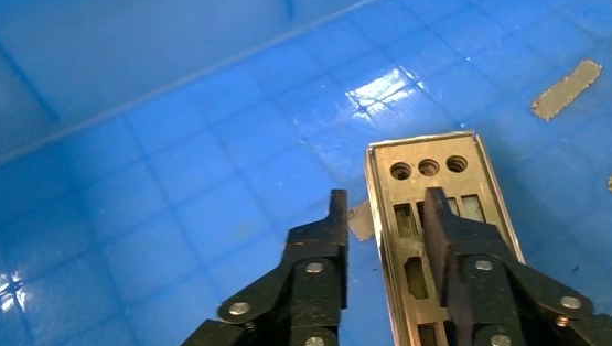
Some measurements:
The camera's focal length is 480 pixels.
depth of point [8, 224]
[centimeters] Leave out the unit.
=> 20.3
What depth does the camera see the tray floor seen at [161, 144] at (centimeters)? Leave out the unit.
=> 21.8
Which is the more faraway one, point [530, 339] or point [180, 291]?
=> point [180, 291]
